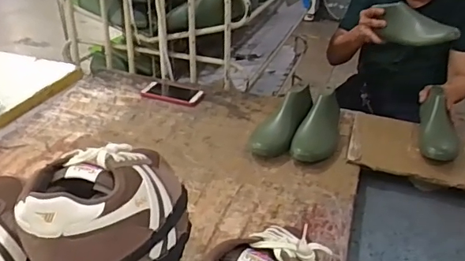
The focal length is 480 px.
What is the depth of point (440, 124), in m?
1.12
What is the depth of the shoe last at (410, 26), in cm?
127.2
